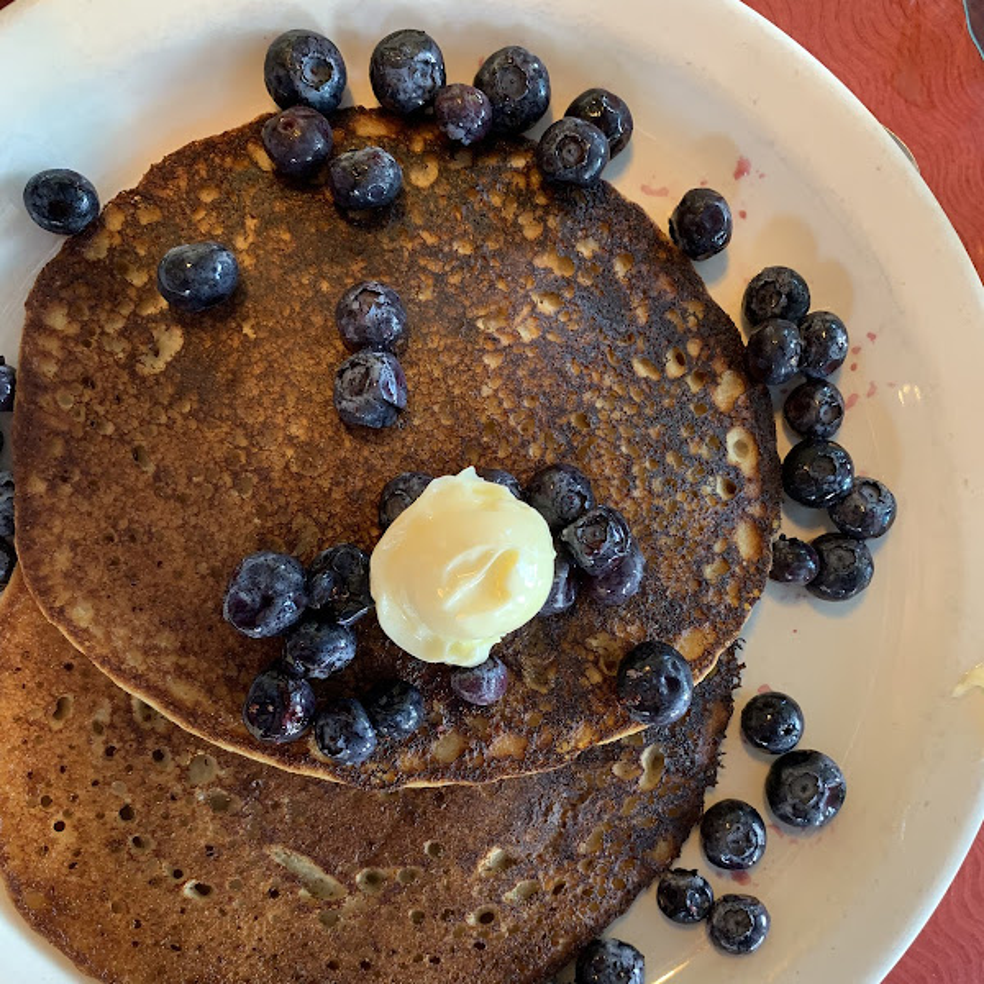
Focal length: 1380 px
The width across the fresh blueberry near column 514, row 89 works out to 1.5 cm.
A gripper closing on the butter pat near column 461, row 569 needs an opening of about 3.4 cm.
The range from the camera to the pancake near column 302, row 484 is 27.3 cm.
The estimated width of the pancake near column 302, row 484 is 15.2 cm.
From the lens, the fresh blueberry near column 514, row 89 is about 28.3 cm away.
Measured in 3D, the distance from the fresh blueberry near column 514, row 89 to the butter pat near column 461, row 569 is 10.2 cm.
The camera's distance to the butter pat near column 461, row 569 comes out to 25.1 cm.
